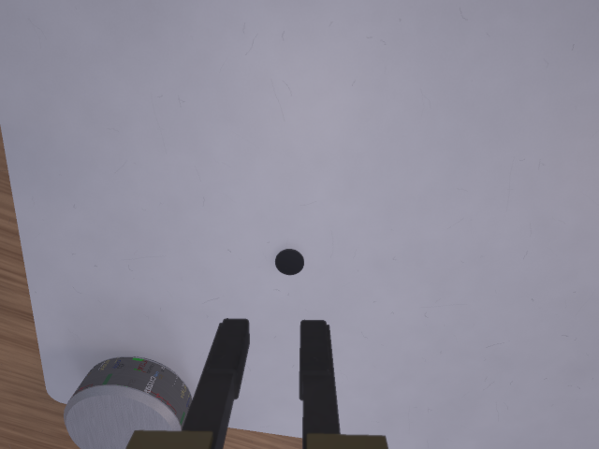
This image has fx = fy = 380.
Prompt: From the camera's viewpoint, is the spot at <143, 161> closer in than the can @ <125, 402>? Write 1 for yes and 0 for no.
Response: 1

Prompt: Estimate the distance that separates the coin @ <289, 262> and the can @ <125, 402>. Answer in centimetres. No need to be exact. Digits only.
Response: 15

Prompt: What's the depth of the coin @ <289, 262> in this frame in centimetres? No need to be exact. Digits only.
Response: 24

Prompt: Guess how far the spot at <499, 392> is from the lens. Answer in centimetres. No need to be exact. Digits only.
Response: 29

